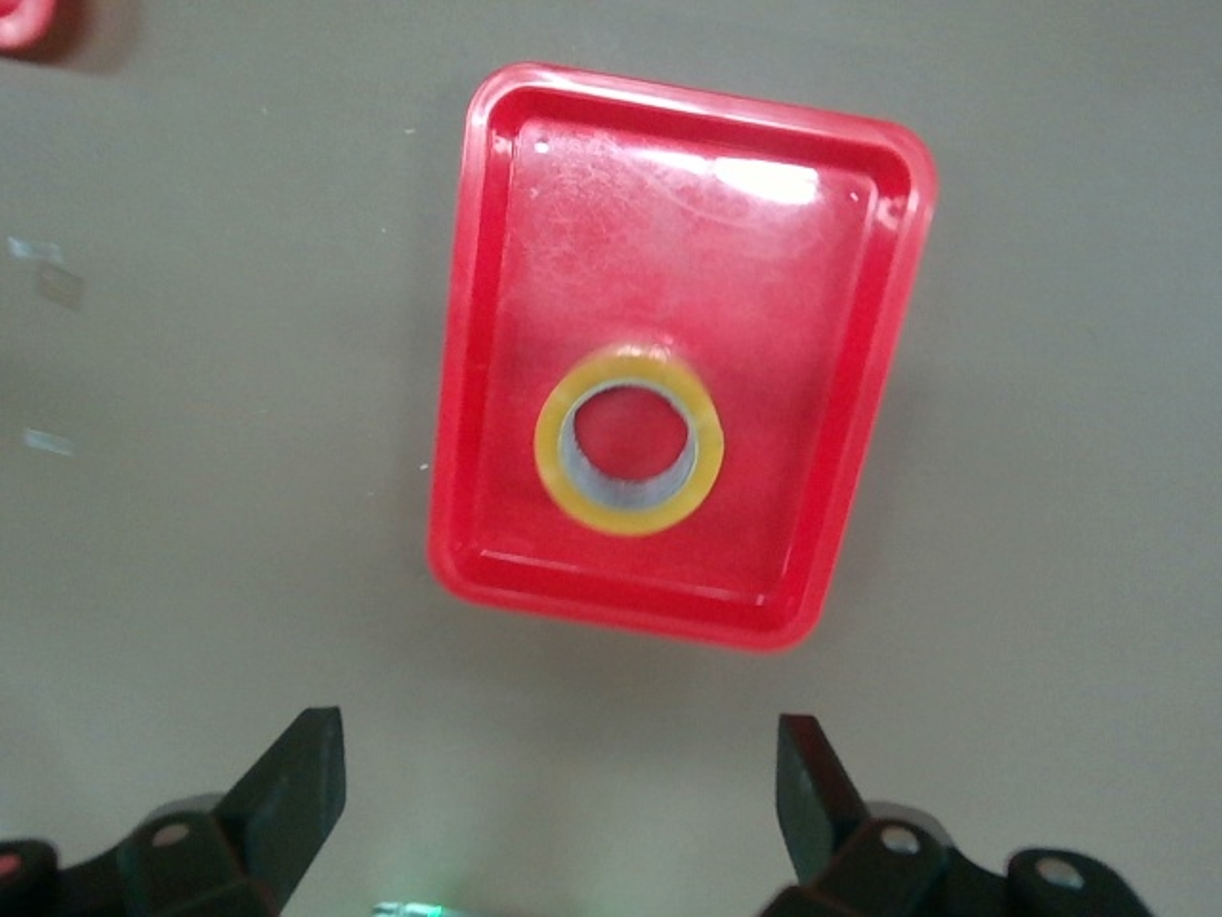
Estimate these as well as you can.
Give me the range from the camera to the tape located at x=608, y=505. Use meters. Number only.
0.478
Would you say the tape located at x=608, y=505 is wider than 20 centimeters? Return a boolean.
false
